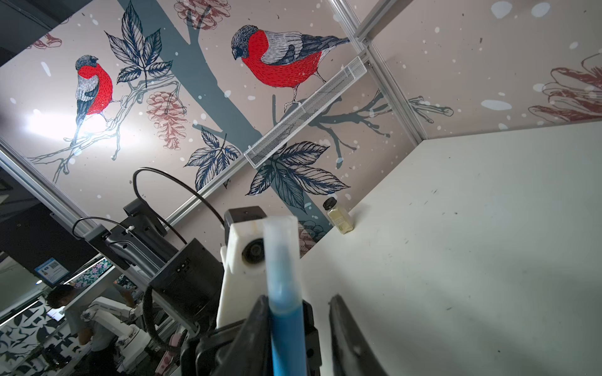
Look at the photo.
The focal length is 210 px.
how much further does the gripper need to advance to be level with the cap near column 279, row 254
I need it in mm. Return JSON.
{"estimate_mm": 7}

